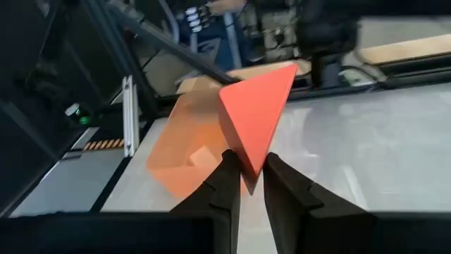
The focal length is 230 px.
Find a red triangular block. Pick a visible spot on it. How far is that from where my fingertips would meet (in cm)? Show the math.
Where the fingertips would meet: at (247, 166), depth ≈ 10.9 cm
Red triangular block: at (252, 99), depth ≈ 9.8 cm
Forward = object depth - fingertip depth = 9.8 - 10.9 = -1.1 cm
Right of the fingertips ≈ 0.1 cm
Down from the fingertips ≈ -3.0 cm
Distance = √(forward² + right² + down²) = √((-1.1)² + 0.1² + (-3.0)²) = 3.2 cm
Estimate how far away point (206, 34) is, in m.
1.976
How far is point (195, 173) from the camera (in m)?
0.278
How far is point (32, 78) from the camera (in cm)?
48.6
